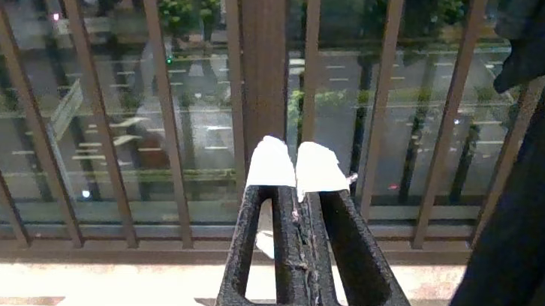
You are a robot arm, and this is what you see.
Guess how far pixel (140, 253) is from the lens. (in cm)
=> It's about 109.4cm away.
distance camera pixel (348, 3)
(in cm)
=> Depth: 76.1cm.
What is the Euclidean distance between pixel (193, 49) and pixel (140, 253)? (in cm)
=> Just about 51.4cm.
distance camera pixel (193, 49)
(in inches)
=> It's about 32.3in away.
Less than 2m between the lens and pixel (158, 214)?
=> Yes.
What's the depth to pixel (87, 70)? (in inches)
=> Maybe 32.7in.
